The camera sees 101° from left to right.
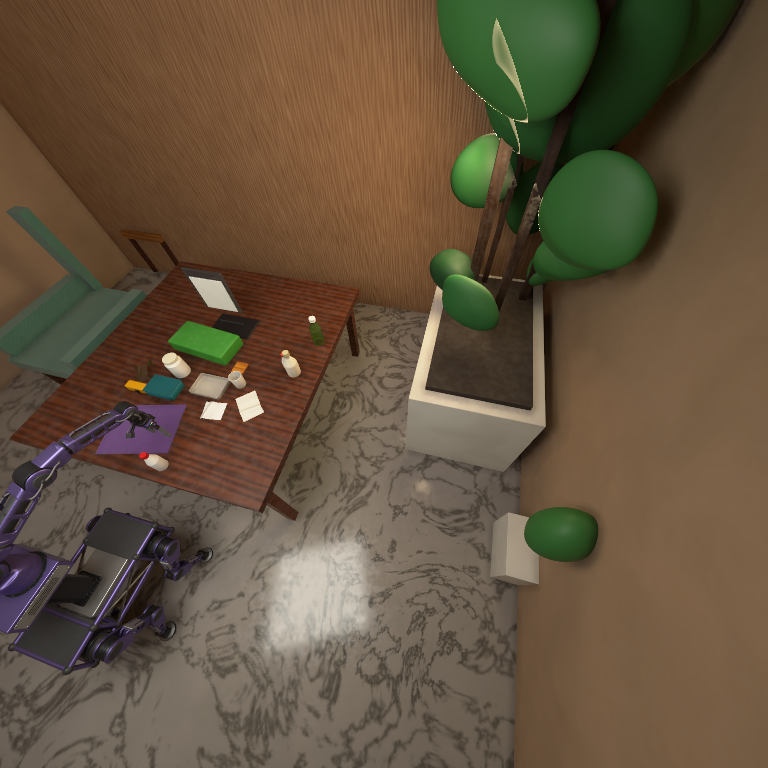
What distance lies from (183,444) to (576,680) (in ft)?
6.744

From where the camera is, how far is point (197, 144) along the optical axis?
241.6cm

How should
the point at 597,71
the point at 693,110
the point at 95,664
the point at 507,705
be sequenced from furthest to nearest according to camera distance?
the point at 507,705 > the point at 95,664 > the point at 693,110 > the point at 597,71

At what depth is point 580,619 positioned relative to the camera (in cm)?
123.6

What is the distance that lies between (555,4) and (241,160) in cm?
235.7

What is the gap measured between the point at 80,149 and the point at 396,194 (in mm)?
2808

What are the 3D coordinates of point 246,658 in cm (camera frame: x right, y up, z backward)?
(-78.8, -157.2, -179.3)

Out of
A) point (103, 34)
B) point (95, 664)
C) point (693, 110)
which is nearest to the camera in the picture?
point (693, 110)

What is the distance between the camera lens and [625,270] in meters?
1.422

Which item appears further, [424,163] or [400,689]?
[424,163]

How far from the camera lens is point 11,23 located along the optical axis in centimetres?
207.2

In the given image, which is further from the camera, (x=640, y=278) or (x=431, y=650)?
(x=431, y=650)

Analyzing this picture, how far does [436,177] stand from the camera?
2184mm

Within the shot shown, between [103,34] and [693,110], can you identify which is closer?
[693,110]

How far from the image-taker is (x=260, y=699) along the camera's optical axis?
169.7 centimetres

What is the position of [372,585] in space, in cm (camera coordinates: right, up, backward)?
(-7.2, -126.6, -196.6)

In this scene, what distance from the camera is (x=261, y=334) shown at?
2134 millimetres

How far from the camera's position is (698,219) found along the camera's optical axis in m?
1.032

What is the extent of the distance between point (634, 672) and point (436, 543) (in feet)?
4.073

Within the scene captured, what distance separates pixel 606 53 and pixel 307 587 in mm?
2794

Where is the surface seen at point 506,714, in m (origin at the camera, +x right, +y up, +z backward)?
(0.641, -1.729, -1.637)

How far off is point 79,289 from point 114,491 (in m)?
1.790

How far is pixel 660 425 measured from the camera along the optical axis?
1.017 m
